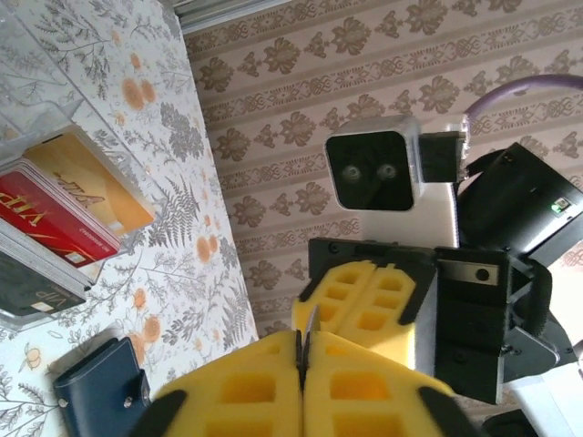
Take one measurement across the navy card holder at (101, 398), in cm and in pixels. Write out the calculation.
True span ≈ 7.7 cm
Opposite edges: (61, 408), (146, 378)
Apparent span = √((146 - 61)² + (408 - 378)²) = 90 px
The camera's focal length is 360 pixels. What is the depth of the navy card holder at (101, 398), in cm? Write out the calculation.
Depth = focal length × true span / apparent span = 360 × 7.7 / 90 = 30.8 cm
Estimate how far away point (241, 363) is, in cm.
7.2
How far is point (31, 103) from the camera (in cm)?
29.4
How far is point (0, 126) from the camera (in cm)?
26.5
